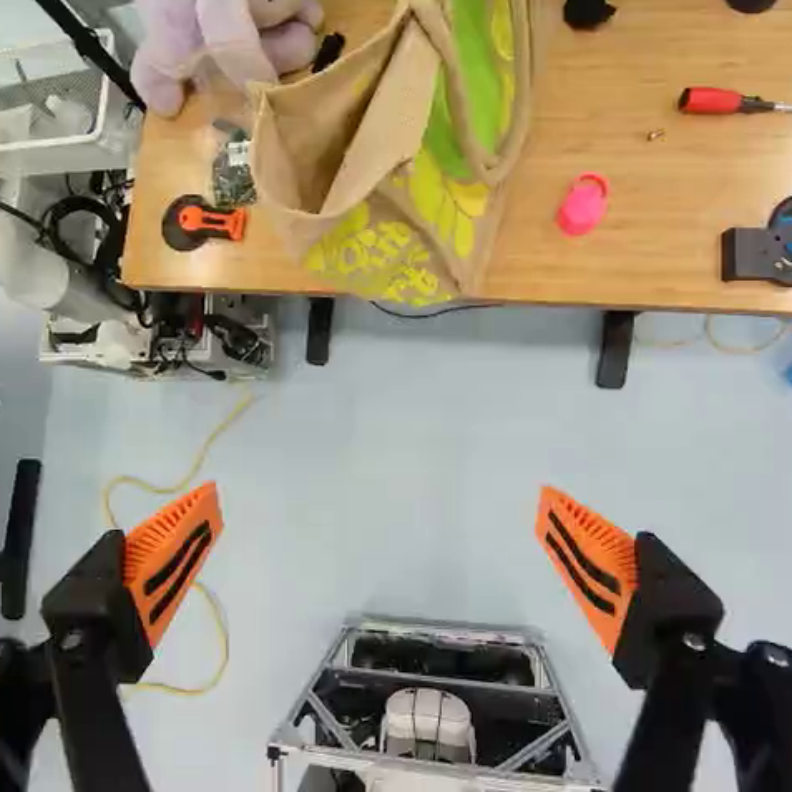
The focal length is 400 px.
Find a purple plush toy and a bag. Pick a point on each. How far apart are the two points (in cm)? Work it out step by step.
Purple plush toy: at (268, 32), depth ≈ 54.9 cm
Bag: at (386, 153), depth ≈ 28.1 cm
Offset across the image ≈ 38.8 cm
Depth offset = 54.9 − 28.1 = 26.8 cm
Total distance = √(offset across the image² + depth offset²) = √(38.8² + 26.8²) = 47.2 cm
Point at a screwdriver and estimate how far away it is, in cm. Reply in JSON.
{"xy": [699, 98], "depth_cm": 47.3}
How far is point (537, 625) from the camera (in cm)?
113.3
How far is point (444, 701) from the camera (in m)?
0.762
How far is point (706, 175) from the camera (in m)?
0.486
